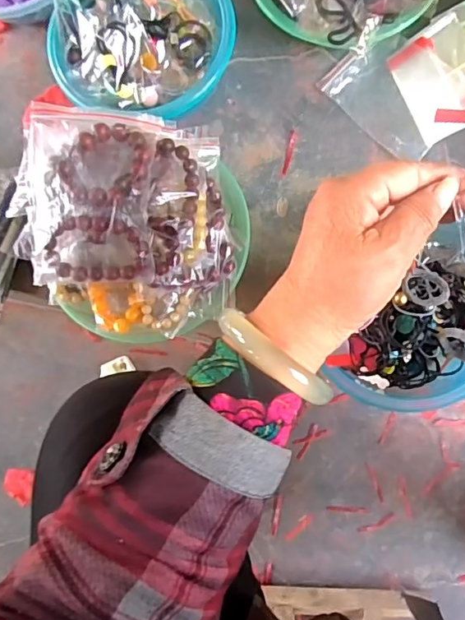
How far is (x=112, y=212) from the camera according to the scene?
47.5 cm

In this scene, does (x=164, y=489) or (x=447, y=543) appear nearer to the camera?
(x=164, y=489)

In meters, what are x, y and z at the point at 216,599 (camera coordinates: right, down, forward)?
(-0.008, 0.159, 0.277)

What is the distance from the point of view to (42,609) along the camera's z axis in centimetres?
24.8

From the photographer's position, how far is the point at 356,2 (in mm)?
577

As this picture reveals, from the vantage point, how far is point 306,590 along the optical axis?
707mm

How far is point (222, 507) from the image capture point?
0.26 m

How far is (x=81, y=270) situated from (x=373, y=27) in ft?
1.39

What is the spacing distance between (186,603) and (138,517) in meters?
0.05

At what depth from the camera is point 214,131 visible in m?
0.66

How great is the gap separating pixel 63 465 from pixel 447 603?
630 millimetres

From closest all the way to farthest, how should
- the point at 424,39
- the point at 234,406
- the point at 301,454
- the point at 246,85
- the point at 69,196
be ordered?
1. the point at 234,406
2. the point at 69,196
3. the point at 424,39
4. the point at 246,85
5. the point at 301,454

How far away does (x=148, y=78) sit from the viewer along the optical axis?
608 millimetres

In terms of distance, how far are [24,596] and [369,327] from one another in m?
0.40

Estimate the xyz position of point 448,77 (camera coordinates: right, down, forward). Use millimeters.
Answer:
(265, -284, 589)

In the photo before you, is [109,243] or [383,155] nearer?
[109,243]

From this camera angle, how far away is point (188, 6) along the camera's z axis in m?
0.62

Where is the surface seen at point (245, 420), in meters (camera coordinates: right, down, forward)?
(0.007, 0.055, 0.250)

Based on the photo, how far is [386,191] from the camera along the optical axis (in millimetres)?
246

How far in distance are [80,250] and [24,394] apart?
1.516 feet

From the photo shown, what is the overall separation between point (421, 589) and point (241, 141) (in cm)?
67.0

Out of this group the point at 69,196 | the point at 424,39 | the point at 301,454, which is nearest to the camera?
the point at 69,196

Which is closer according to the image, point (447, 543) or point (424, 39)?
point (424, 39)
